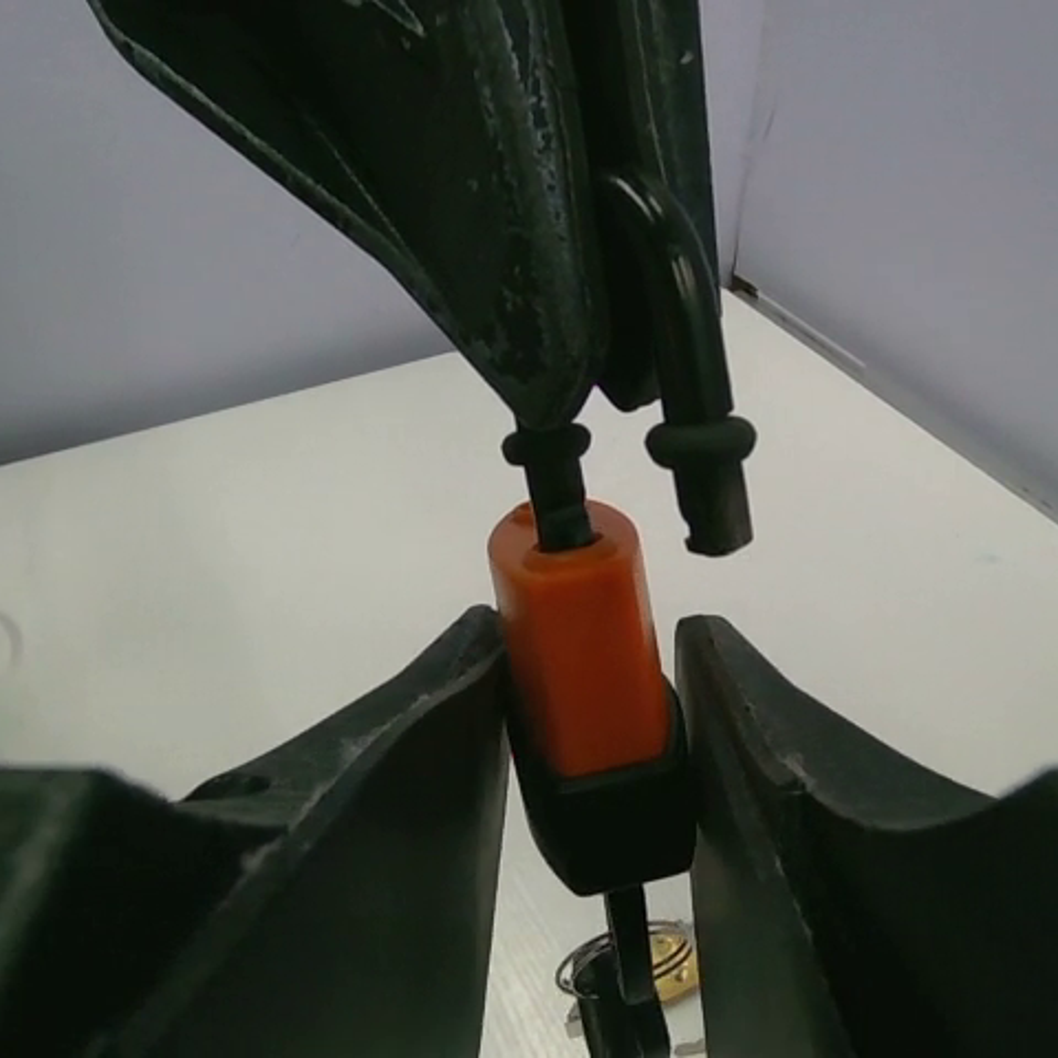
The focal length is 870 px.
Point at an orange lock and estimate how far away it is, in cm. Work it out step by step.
Position in the image: (576, 611)
Endpoints: (564, 552), (603, 769)
Size in the image = sqrt((603 - 564)**2 + (769 - 552)**2) = 220 px
True size ~ 2.8 cm
Depth = focal length * true size / size in the image = 870 * 2.8 / 220 = 11.1 cm
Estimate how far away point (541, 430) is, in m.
0.098
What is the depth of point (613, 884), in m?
0.111
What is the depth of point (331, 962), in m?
0.060
